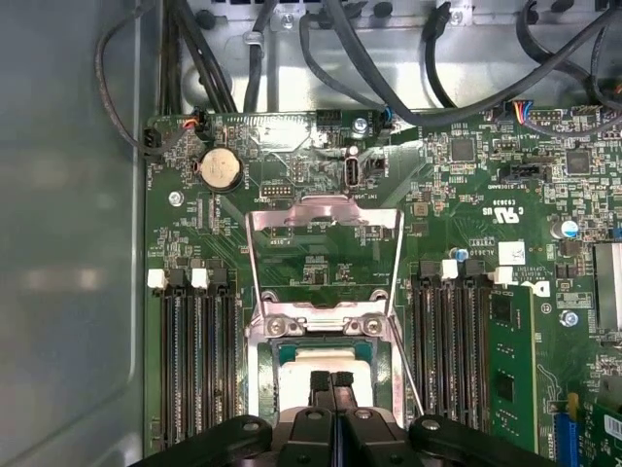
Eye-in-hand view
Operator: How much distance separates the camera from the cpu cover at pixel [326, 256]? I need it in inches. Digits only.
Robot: 7.6
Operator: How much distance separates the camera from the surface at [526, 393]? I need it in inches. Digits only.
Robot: 6.2
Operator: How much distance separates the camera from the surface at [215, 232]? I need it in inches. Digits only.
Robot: 7.7
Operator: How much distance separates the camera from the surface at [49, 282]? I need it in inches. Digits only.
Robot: 5.1
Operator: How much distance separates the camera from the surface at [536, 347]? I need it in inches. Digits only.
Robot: 7.4
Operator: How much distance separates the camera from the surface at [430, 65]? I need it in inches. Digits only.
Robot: 8.1
